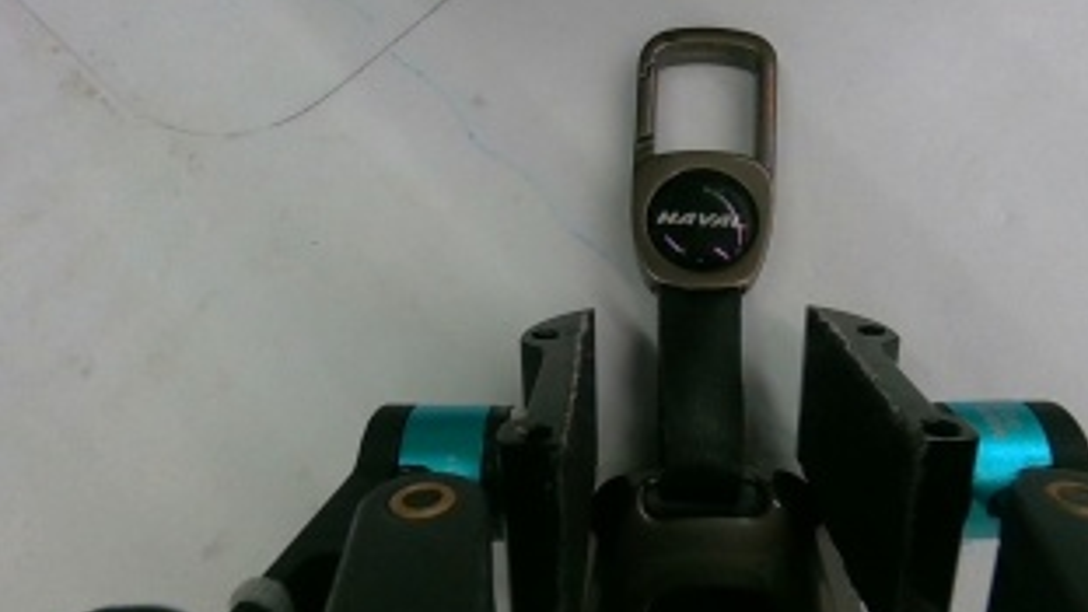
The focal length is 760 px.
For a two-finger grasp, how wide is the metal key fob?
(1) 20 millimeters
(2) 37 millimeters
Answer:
(1)
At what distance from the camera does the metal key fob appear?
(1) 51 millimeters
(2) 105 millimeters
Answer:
(2)
